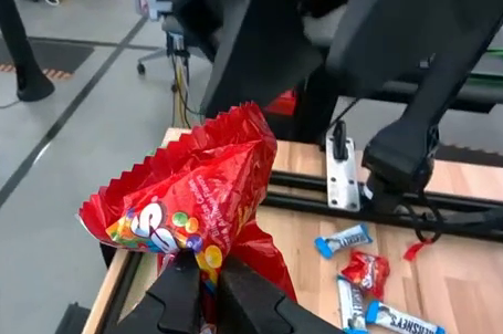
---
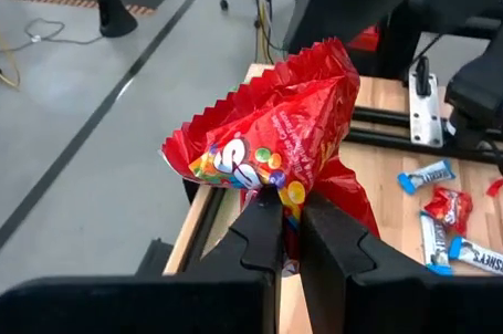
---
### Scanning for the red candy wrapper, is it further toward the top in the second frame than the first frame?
yes

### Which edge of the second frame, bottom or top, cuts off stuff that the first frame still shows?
top

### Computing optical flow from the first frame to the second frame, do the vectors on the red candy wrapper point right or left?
right

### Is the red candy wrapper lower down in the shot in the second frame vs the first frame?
no

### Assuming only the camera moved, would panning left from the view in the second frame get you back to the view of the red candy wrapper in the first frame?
no

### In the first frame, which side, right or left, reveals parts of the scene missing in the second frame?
right

